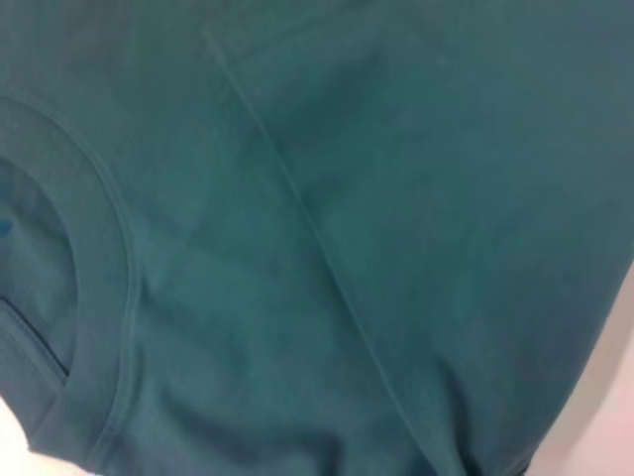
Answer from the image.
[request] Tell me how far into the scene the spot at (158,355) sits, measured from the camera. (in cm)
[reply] approximately 23.4 cm
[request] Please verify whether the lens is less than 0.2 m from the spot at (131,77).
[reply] no
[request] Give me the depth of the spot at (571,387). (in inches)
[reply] approximately 8.1 in
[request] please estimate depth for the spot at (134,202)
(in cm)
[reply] approximately 24.3 cm
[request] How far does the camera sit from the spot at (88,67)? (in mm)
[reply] approximately 253 mm
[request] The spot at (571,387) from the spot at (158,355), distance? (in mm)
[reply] approximately 151 mm
